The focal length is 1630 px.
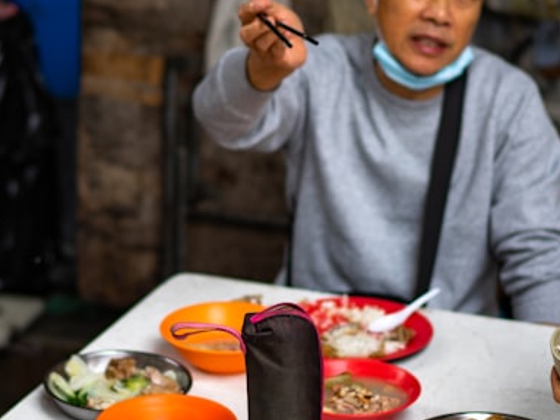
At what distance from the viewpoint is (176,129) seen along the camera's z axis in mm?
5056

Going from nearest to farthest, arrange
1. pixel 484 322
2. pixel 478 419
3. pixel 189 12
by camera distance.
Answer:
pixel 478 419 < pixel 484 322 < pixel 189 12

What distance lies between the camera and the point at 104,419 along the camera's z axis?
265 centimetres

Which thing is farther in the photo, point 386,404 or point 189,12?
point 189,12

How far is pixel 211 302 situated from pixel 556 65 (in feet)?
8.40

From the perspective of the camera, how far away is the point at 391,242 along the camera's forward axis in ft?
11.8

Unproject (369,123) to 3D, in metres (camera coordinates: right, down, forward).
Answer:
(0.19, -0.19, 3.59)

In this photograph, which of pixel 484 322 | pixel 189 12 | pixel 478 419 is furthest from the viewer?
pixel 189 12

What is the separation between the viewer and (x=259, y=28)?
125 inches

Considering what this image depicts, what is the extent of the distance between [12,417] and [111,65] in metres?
2.47

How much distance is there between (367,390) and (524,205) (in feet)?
2.76

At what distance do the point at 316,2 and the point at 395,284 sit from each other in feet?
4.89

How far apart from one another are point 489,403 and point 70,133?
3.18 meters

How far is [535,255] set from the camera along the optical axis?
3482 mm

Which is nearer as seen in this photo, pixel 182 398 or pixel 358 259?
pixel 182 398

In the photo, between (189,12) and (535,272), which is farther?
(189,12)

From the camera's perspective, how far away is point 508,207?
352 cm

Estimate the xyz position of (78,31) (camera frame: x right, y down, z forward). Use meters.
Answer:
(-0.68, -0.60, 5.48)

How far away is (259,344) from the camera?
2.37 m

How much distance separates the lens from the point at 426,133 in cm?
355

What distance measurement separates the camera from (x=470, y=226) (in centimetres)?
355

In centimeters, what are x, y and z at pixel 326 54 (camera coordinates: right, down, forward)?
(10, -34, 361)

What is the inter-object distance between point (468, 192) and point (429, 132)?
0.16 metres
